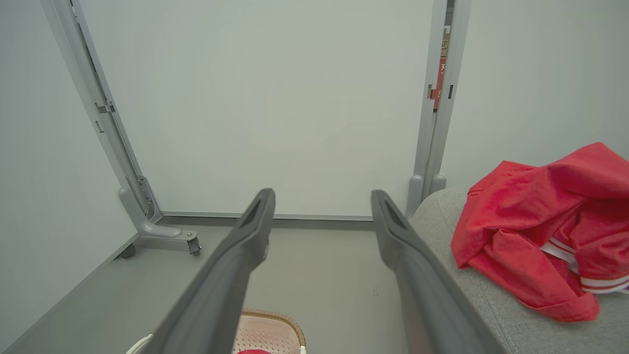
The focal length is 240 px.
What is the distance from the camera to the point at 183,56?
2.216ft

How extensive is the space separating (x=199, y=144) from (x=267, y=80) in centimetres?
31.6

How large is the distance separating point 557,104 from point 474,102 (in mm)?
214

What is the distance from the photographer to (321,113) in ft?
2.297

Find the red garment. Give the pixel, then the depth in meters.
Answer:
(540, 226), 0.256 meters

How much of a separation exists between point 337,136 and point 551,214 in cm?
53.6

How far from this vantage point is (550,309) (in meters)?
0.217

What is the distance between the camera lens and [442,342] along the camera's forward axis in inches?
2.06

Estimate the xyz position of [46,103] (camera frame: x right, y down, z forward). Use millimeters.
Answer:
(-654, -176, 553)

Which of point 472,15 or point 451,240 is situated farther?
point 472,15

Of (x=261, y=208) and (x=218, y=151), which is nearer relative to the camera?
(x=261, y=208)

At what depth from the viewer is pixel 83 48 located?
66.5 centimetres

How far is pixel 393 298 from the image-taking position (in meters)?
0.626

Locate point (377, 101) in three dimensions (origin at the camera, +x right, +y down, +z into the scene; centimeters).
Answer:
(17.6, -20.5, 66.6)

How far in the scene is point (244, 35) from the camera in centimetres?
63.5

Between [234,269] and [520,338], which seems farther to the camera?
[520,338]

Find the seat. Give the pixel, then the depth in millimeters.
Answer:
(516, 320), 238 millimeters

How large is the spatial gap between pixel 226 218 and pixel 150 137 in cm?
39.2

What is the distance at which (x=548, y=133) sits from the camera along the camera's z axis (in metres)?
0.640
